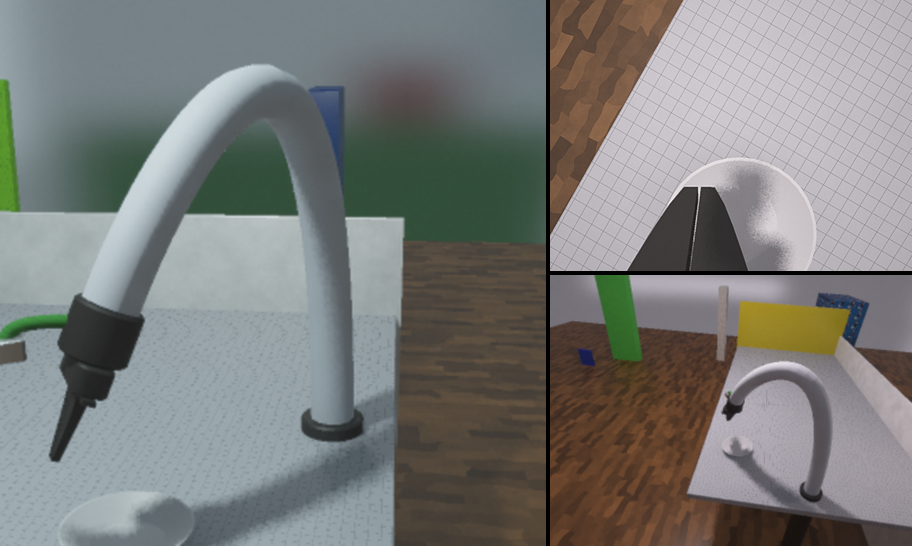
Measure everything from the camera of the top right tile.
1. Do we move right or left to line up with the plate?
Right
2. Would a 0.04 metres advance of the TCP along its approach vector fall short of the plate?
Yes
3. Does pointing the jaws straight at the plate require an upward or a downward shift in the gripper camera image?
Down
